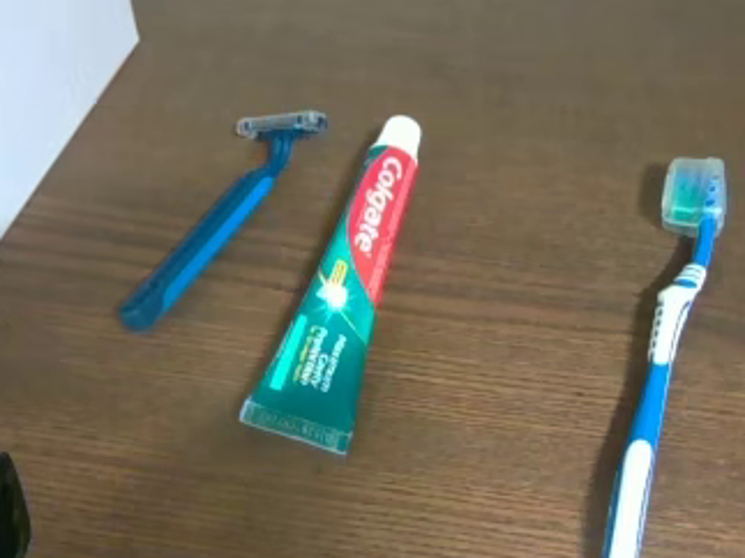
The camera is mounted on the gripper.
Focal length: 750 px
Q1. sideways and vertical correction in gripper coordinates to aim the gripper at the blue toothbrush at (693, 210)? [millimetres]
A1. right 123 mm, down 50 mm

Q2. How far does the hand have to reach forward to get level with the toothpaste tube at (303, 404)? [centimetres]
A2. 11.9 cm

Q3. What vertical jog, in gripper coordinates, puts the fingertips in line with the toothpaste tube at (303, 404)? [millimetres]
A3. down 80 mm

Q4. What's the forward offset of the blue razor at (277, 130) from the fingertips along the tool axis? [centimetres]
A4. 24.8 cm

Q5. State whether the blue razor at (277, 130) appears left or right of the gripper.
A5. left

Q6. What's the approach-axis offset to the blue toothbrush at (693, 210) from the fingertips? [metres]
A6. 0.205 m

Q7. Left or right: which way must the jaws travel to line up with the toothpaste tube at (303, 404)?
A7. left

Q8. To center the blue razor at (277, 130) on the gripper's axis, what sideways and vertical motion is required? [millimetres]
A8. left 50 mm, down 31 mm

